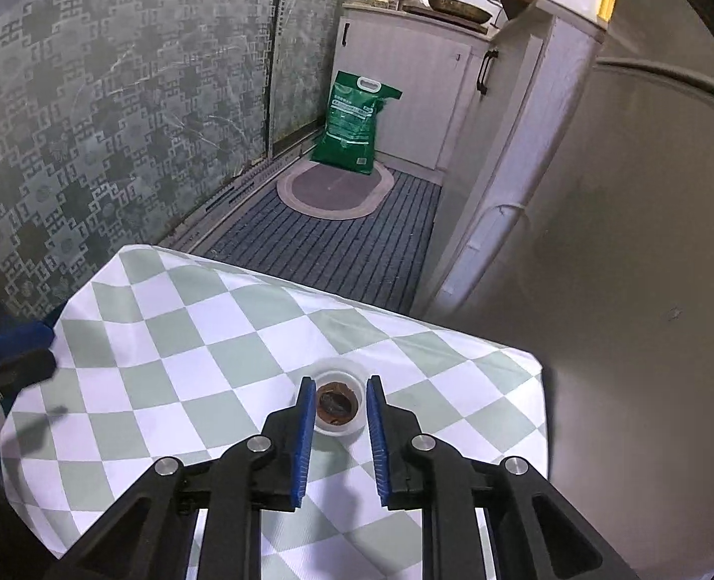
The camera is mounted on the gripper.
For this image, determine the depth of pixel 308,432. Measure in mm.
Looks like 88 millimeters.
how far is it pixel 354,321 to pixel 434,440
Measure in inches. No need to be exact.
Just about 4 inches.
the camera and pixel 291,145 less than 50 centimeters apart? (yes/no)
no
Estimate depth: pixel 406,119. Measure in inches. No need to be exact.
Maybe 45 inches.
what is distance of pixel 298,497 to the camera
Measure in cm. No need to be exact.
Estimated at 6 centimeters.
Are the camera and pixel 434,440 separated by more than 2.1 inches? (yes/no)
yes
